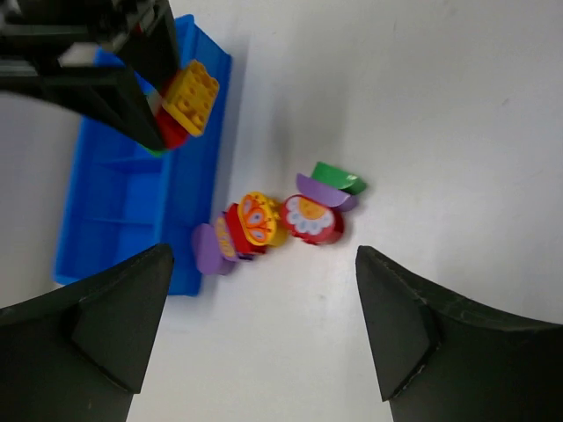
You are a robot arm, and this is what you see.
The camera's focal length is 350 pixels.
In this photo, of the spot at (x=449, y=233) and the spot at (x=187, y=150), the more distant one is the spot at (x=187, y=150).
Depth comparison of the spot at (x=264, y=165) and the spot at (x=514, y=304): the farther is the spot at (x=264, y=165).
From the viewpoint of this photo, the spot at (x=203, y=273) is 444 mm away.
